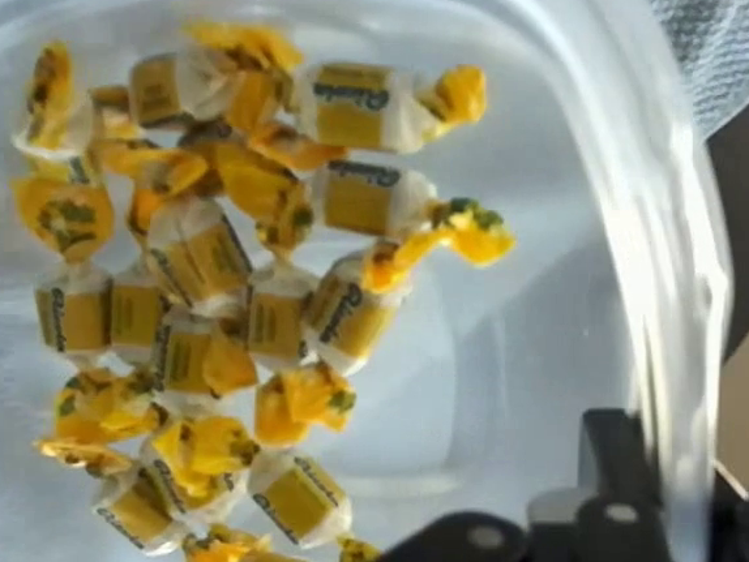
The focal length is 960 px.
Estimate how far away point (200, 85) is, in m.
0.188
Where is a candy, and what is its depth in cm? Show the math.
Position in the image: (367, 108)
Edge pixels: (387, 150), (389, 68)
Size in pixels = √((389 − 387)² + (150 − 68)²) = 82 px
True size ≈ 1.5 cm
Distance from the camera = focal length × true size / size in pixels = 960 × 1.5 / 82 = 17.6 cm
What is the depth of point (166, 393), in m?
0.204
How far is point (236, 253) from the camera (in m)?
0.196
